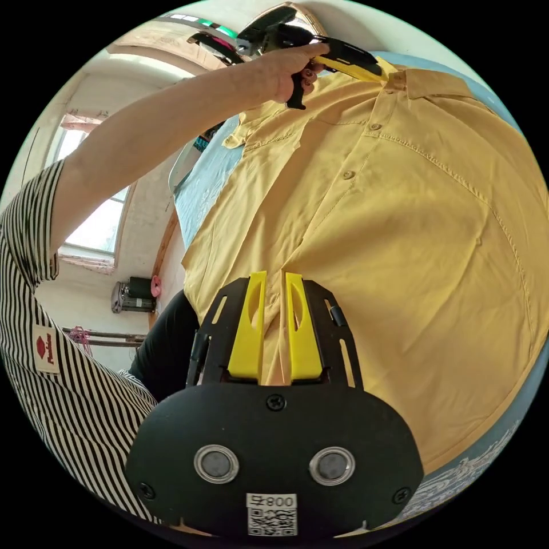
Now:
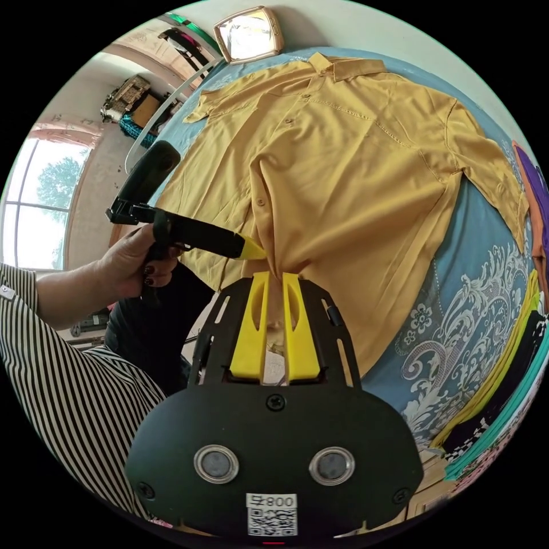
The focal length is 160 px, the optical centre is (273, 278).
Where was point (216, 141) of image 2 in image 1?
[248, 190]
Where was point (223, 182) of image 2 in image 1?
[248, 265]
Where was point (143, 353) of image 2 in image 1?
[163, 397]
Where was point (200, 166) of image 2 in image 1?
[229, 224]
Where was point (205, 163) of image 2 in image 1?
[234, 222]
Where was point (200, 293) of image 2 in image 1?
hidden
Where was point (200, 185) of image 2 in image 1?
[226, 254]
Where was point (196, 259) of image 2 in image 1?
hidden
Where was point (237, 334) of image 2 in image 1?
on the gripper
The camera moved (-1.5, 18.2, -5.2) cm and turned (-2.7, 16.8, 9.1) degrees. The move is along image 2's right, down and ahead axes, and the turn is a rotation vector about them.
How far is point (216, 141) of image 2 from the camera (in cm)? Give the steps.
Match in image 1: (248, 190)
Lens distortion: too large to triangulate
Estimated depth ~ 31.7 cm
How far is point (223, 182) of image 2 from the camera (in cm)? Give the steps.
Match in image 1: (248, 265)
Lens distortion: too large to triangulate
Estimated depth ~ 29.5 cm
